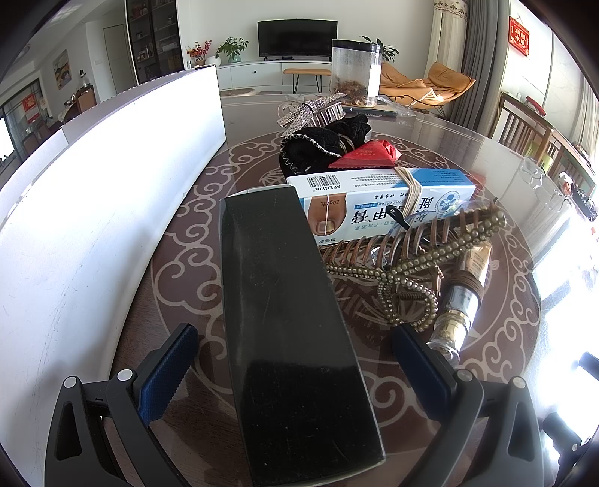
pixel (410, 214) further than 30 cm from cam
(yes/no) no
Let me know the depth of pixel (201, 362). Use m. about 0.106 m
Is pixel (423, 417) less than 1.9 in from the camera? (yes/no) no
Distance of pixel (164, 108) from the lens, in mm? about 121 mm
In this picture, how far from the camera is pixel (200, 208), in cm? about 17.6 cm
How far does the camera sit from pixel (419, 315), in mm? about 120 mm
